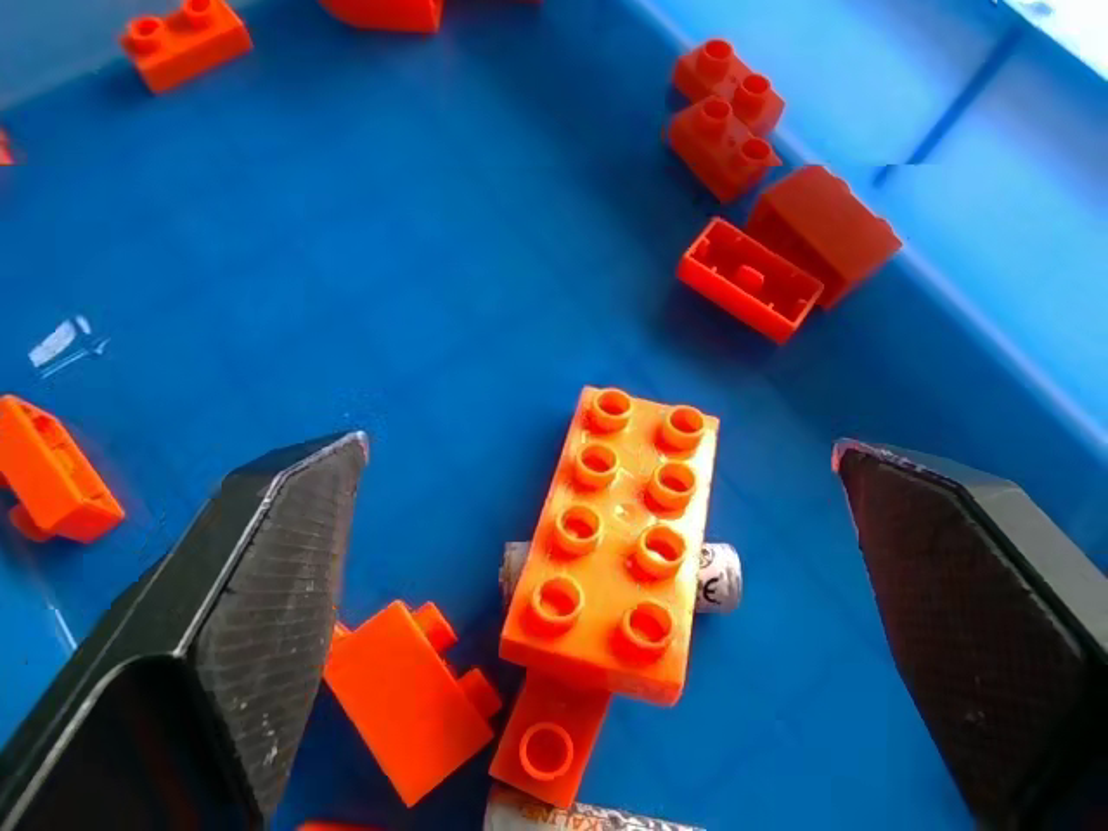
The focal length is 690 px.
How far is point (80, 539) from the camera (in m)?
0.137
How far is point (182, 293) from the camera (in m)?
0.165
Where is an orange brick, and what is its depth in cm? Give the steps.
Position in the image: (606, 596)
Edges: (539, 523), (697, 561)
Size in the image = √((697 - 539)² + (561 - 523)²) = 163 px
Physical size ≈ 2.9 cm
Distance = focal length · physical size / size in the image = 690 · 2.9 / 163 = 12.3 cm
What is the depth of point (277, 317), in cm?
16.3
